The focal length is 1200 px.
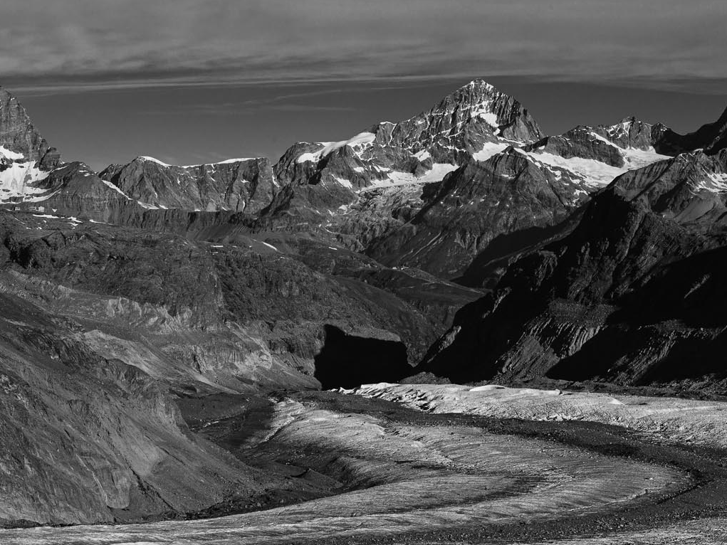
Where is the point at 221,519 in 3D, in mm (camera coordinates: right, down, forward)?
(-6659, 11636, 56393)

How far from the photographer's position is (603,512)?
206 feet

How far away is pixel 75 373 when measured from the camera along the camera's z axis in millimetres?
74539

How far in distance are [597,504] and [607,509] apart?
232 cm

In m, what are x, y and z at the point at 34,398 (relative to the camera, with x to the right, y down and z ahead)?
(-17.47, 6.69, 64.17)

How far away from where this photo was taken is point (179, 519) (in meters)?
61.5

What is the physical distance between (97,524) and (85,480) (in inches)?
290

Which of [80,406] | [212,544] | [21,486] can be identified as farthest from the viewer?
[80,406]

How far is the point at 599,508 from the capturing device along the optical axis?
2558 inches

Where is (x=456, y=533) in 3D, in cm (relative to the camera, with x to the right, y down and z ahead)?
(414, 1168, 5342)

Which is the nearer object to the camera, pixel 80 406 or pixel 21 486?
pixel 21 486

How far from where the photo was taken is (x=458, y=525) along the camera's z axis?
5618 centimetres

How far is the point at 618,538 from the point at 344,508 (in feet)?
55.3

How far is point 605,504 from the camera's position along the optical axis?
66.6 metres

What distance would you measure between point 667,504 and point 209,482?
2641cm

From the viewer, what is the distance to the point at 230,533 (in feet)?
166

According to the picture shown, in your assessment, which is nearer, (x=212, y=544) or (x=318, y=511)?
(x=212, y=544)

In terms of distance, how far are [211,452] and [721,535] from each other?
125 ft

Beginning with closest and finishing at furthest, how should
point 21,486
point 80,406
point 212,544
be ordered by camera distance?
point 212,544 < point 21,486 < point 80,406

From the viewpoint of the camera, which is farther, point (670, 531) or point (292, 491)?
point (292, 491)

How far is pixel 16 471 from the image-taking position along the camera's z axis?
189 ft

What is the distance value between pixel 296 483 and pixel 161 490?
14.7 meters

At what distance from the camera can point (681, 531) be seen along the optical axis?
51516 millimetres
